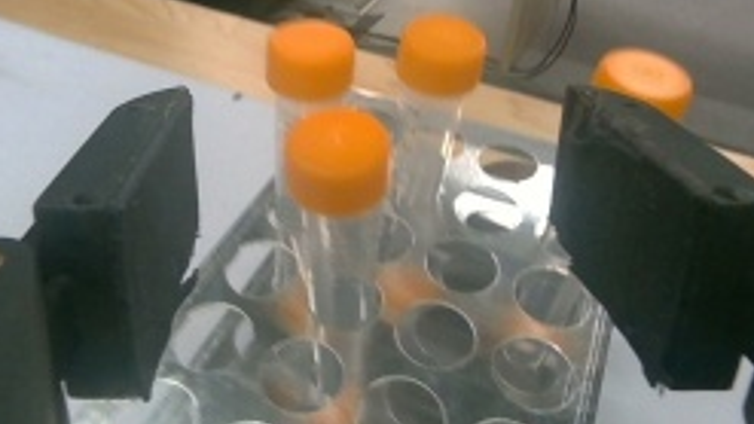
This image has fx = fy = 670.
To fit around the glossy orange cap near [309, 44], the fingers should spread 2.0 cm.
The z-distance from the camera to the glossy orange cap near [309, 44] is 15.6 cm.
